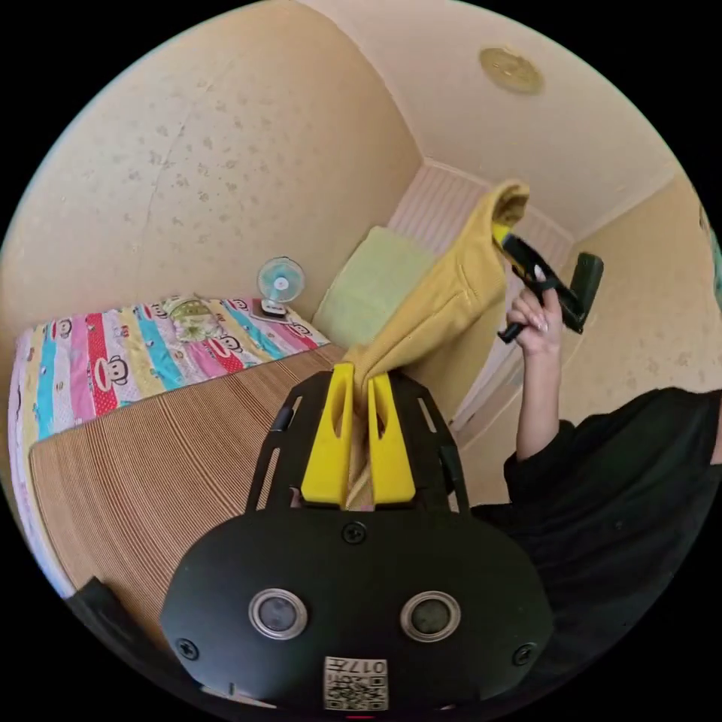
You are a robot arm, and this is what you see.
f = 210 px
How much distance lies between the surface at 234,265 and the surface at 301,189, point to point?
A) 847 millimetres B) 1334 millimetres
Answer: A
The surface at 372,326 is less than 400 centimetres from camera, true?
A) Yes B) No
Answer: A
